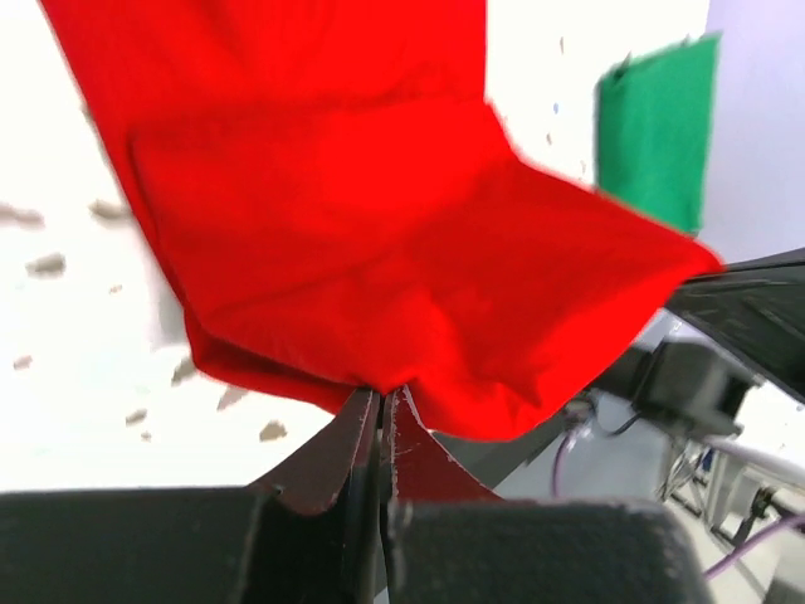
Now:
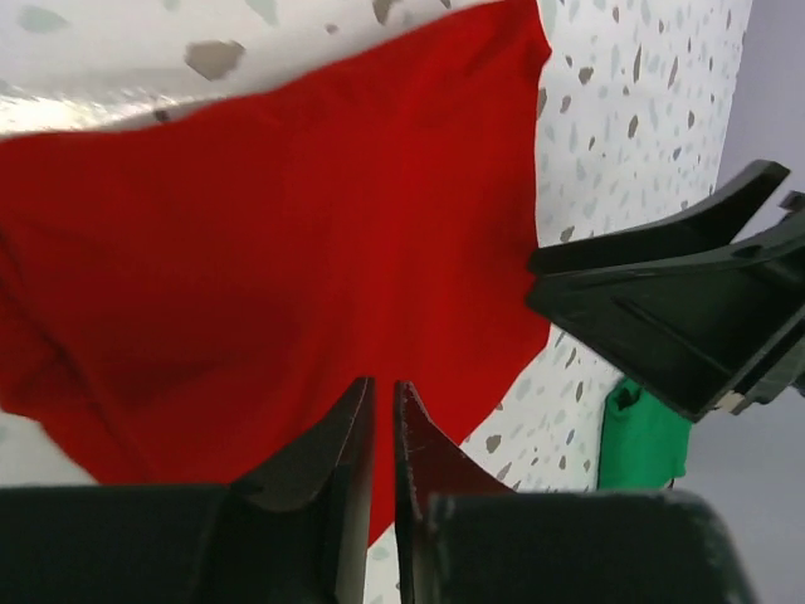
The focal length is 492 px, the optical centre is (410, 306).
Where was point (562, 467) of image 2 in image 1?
[550, 147]
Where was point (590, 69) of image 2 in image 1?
out of view
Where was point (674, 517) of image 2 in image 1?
on the gripper
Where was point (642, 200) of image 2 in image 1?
out of view
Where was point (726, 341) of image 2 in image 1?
out of view
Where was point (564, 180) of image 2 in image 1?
out of view
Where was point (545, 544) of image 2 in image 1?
on the gripper
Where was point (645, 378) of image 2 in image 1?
moved
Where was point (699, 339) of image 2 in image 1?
out of view
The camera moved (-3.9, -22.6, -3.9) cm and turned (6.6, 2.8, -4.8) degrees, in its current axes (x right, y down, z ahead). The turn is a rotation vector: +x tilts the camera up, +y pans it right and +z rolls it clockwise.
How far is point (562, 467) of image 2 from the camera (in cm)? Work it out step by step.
Match in image 1: (550, 147)
Lens distortion: small
Corrected for the turn = (550, 147) rotated by (-6.6, -2.8, 4.8) degrees = (531, 220)
Parallax in y = 220 - 467 = -247 px
Pixels from centre = 220 - 306 = -86 px
Depth = (focal length * move down - pixels from centre * move ahead) / parallax = (492 * (-22.6) - (-86) * (-3.9)) / (-247) = (-11119.2 - 335.4) / (-247) = -11454.6 / (-247) = 46.4 cm
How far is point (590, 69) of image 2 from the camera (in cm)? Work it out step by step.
Match in image 1: out of view, so can't triangulate
Estimated depth: about 32.7 cm
